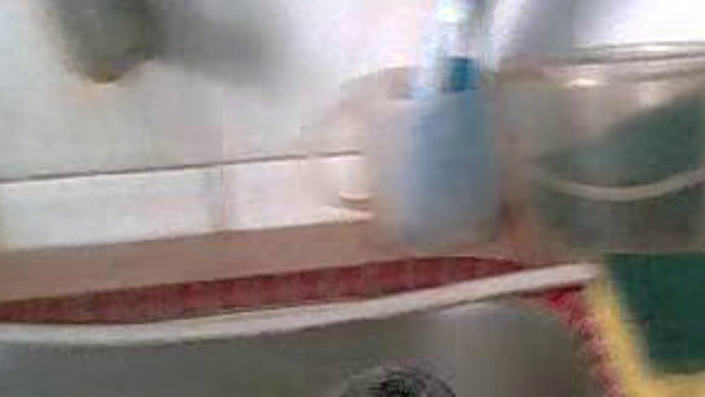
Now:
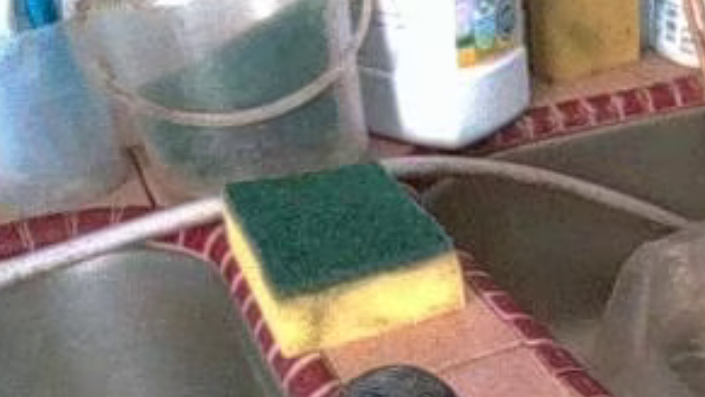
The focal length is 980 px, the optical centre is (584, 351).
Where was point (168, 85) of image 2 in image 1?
[562, 157]
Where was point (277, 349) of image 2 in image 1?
out of view
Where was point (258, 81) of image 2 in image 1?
[643, 162]
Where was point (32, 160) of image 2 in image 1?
[429, 209]
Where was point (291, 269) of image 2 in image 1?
[665, 348]
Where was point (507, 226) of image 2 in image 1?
out of view
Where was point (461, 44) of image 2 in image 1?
out of view
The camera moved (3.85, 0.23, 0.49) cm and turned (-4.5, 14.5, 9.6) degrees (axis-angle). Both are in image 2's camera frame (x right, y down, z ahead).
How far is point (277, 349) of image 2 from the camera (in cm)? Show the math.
Match in image 1: out of view, so can't triangulate
Depth ≈ 34.6 cm
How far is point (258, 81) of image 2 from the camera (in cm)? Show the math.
Match in image 1: (643, 162)
Lens distortion: small
Without the rotation = (643, 162) rotated by (4.5, -14.5, -9.6) degrees = (352, 90)
Shift in x = 352 - 258 = 94 px
Pixels from centre = 352 - 584 = -232 px
Depth = (focal length * move right - pixels from centre * move ahead) / shift = (980 * 3.85 - (-232) * 0.49) / 94 = (3773 - (-113.68)) / 94 = 3886.68 / 94 = 41.3 cm
